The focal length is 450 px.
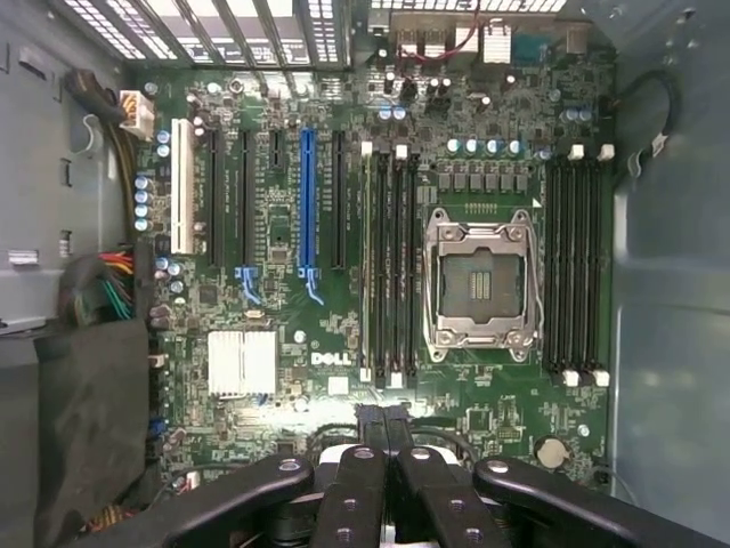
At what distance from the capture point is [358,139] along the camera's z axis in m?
0.304

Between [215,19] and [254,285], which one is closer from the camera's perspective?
[215,19]

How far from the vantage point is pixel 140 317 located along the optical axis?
284mm

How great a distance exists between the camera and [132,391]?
262 millimetres

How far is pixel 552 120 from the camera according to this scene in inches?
12.06

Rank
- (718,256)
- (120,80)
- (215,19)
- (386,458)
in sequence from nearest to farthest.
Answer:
(386,458), (718,256), (215,19), (120,80)

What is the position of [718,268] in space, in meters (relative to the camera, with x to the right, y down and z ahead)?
(0.176, -0.005, 0.221)

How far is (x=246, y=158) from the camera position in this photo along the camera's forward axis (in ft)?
0.986

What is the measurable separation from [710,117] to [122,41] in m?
0.329

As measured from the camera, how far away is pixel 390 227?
0.304m

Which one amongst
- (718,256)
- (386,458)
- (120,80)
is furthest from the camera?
(120,80)

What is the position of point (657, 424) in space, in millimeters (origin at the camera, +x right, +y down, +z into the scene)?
(175, 86, 264)

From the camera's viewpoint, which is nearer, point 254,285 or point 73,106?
point 73,106

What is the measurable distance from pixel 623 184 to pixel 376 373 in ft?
0.693

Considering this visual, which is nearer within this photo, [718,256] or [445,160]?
[718,256]

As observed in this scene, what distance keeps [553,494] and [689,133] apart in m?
0.240

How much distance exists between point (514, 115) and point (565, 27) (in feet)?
0.191

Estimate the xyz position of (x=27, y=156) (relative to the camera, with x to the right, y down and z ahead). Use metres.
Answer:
(-0.162, -0.059, 0.214)

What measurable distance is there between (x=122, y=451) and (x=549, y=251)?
29.3 centimetres

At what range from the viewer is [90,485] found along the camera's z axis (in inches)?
8.81

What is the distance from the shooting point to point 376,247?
11.99 inches

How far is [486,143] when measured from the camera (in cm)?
30.5

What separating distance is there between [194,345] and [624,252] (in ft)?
0.978
